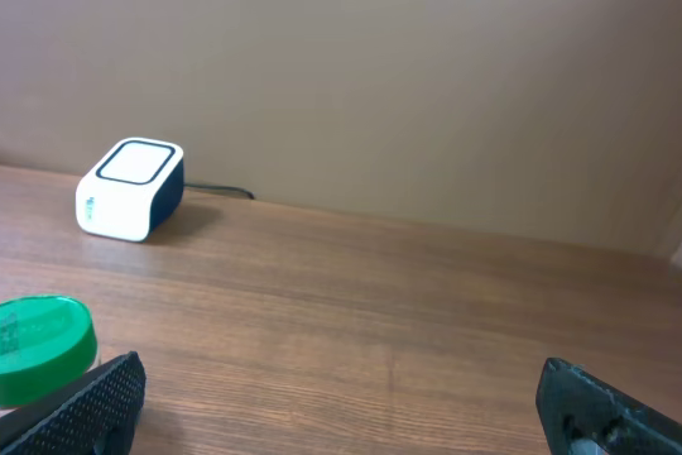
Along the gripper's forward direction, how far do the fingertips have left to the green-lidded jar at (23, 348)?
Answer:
93mm
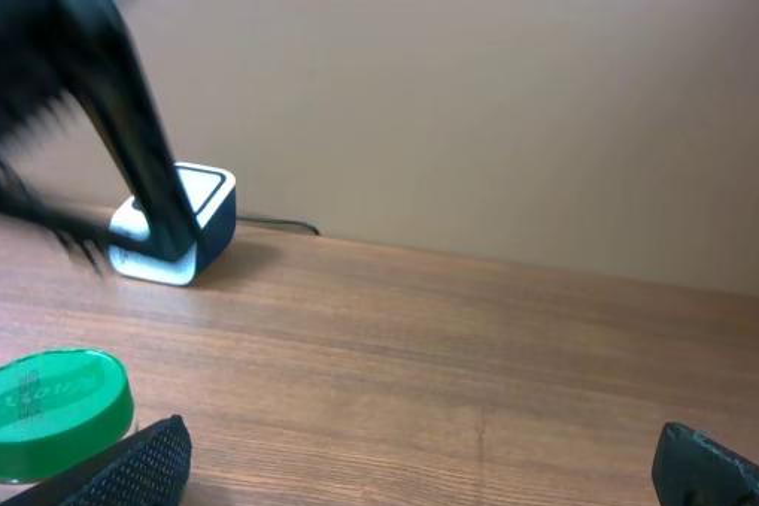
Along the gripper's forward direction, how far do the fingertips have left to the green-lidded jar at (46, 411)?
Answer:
94mm
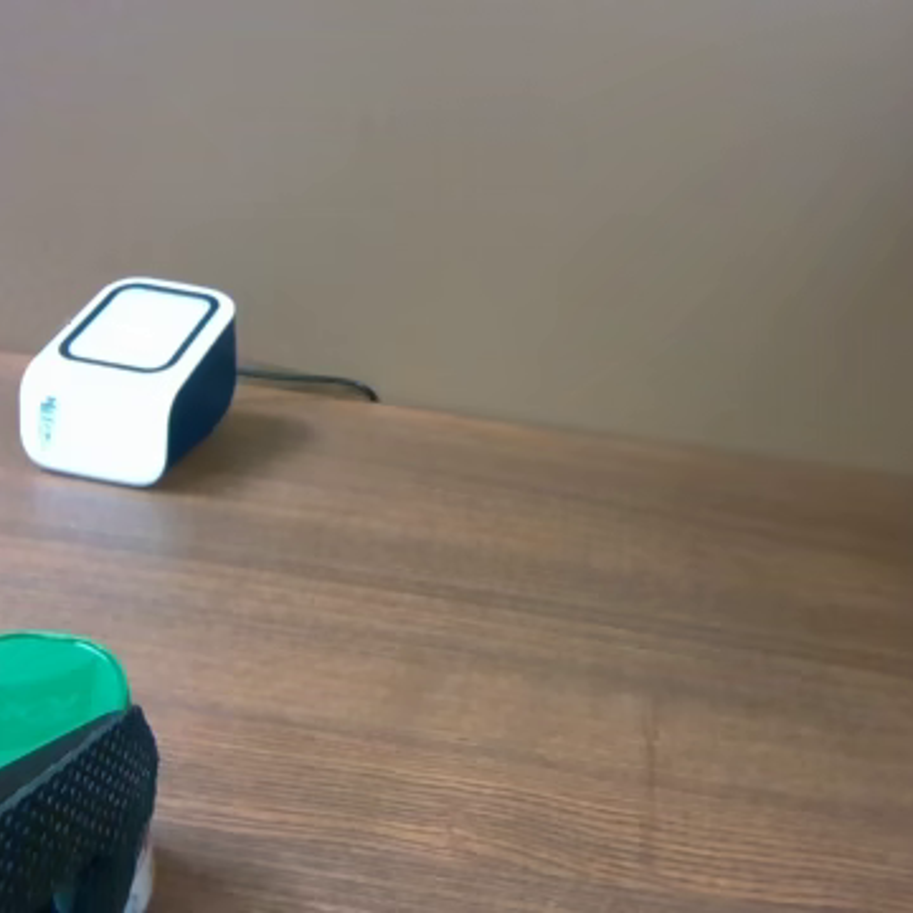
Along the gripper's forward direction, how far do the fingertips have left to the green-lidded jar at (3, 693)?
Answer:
100mm
